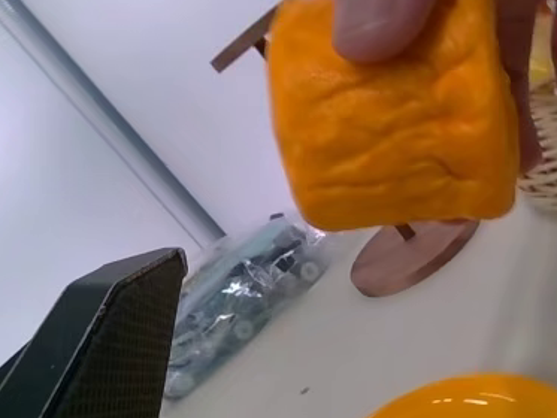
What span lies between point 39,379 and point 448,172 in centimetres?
9.6

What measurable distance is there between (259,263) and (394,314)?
234mm

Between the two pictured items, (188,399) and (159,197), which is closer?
(188,399)

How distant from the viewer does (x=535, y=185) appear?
398 mm

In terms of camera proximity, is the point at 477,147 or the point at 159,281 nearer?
the point at 159,281

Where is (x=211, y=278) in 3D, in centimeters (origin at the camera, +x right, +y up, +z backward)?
(-7.6, -8.0, -67.9)

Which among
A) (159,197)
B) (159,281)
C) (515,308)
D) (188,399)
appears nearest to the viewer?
(159,281)

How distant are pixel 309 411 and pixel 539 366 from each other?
187mm

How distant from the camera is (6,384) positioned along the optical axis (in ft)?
0.203

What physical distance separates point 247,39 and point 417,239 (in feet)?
0.750

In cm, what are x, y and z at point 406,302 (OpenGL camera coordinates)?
(10.4, -7.5, -46.9)

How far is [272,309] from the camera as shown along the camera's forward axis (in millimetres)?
662

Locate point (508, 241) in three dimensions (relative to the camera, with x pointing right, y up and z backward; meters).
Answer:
(0.171, -0.024, -0.431)

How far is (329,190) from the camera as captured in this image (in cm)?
13.5

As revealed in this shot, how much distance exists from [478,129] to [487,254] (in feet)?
1.124

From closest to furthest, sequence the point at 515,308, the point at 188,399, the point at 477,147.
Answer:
the point at 477,147 → the point at 515,308 → the point at 188,399

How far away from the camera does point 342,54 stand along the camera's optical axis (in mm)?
121

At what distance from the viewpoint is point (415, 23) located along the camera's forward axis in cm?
11.5

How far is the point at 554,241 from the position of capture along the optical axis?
1.259ft

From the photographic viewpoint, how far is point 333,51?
0.411 ft

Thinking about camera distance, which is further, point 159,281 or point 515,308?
point 515,308

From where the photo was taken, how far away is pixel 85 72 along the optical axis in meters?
1.158
